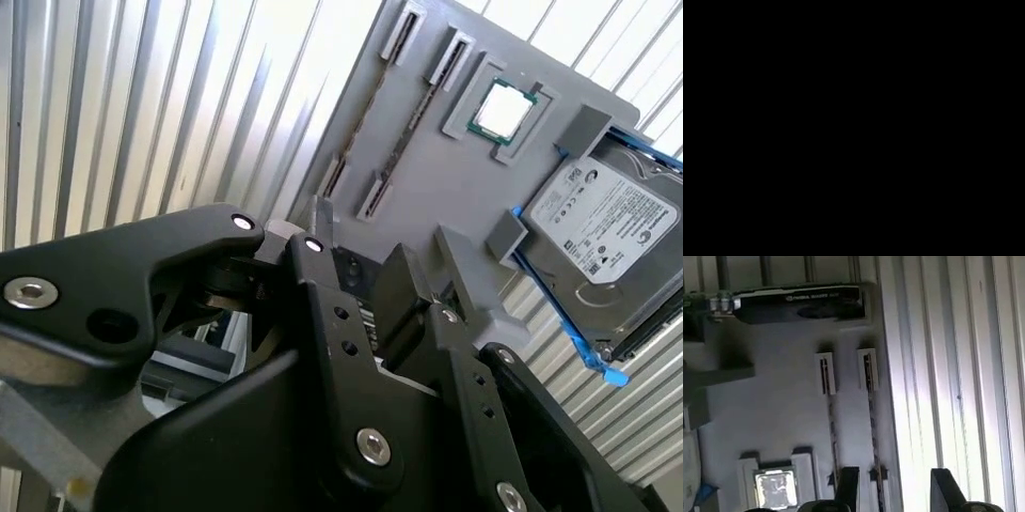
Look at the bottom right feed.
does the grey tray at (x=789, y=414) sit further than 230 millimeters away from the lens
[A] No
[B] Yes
B
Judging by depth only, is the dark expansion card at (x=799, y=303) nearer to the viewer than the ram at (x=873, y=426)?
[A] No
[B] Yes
B
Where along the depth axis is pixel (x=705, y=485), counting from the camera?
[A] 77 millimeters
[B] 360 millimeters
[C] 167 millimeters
B
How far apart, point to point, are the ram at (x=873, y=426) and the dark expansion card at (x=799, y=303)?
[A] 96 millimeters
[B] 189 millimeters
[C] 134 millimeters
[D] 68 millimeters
C
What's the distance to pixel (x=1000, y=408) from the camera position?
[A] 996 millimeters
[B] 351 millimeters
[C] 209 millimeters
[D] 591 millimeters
B
